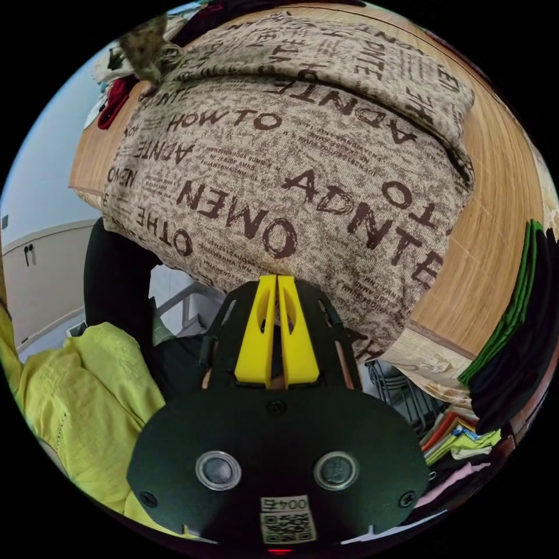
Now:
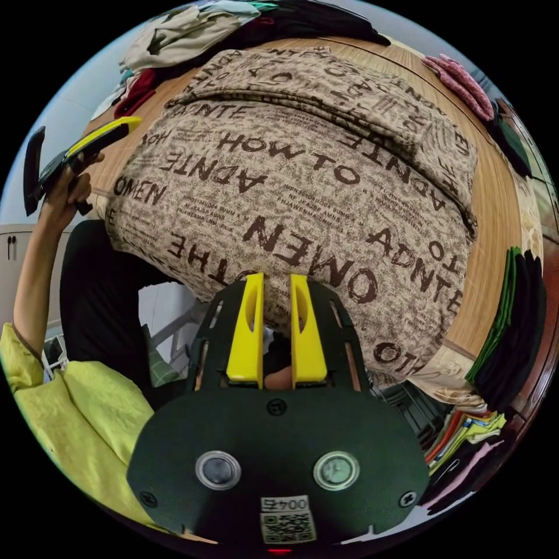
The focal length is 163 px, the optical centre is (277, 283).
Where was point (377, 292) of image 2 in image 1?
[296, 245]
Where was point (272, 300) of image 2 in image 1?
[200, 256]
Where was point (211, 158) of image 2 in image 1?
[162, 141]
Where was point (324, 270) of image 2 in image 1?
[238, 221]
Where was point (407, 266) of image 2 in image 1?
[342, 213]
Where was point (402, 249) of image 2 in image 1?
[334, 192]
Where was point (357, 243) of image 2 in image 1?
[271, 190]
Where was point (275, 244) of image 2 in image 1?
[198, 202]
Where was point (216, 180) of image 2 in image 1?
[163, 158]
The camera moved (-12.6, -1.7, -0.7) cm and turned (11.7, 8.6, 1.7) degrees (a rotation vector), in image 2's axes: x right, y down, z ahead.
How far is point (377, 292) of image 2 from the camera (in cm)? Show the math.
Match in image 1: (296, 245)
Lens distortion: too large to triangulate
Estimated depth: about 17.4 cm
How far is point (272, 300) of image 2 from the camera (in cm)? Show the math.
Match in image 1: (200, 256)
Lens distortion: too large to triangulate
Estimated depth: about 18.6 cm
